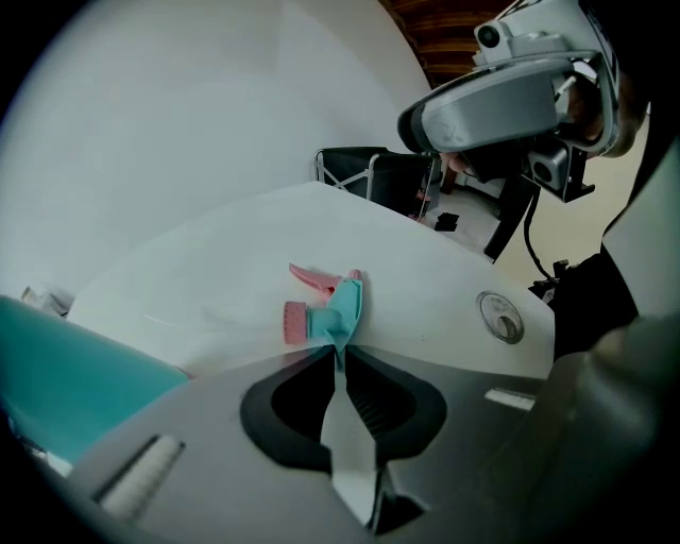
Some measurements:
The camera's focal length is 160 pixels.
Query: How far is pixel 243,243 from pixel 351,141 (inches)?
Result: 54.9
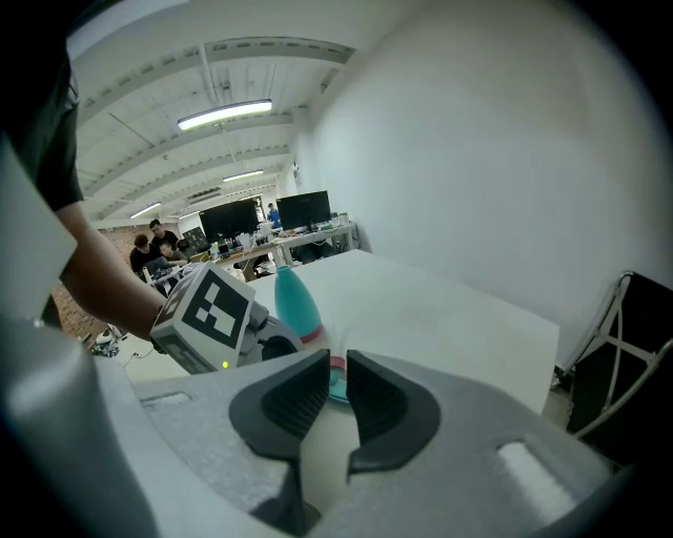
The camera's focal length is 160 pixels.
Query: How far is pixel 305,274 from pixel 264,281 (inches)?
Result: 6.5
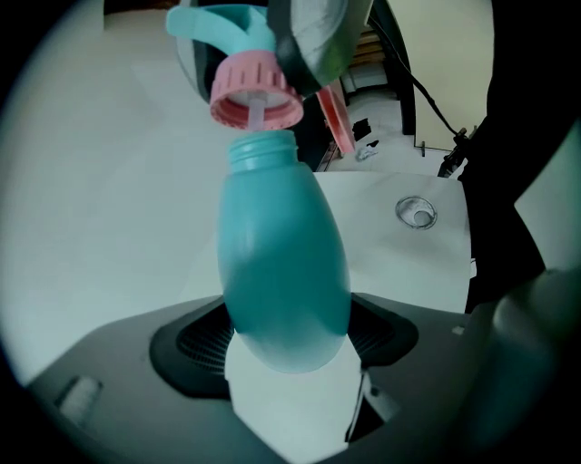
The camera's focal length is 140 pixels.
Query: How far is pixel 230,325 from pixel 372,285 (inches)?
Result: 6.2
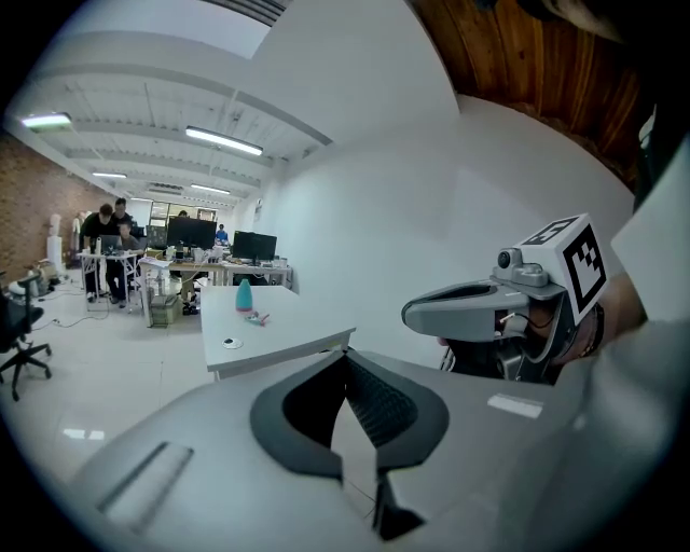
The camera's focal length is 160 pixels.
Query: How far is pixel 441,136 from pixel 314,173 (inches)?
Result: 65.7
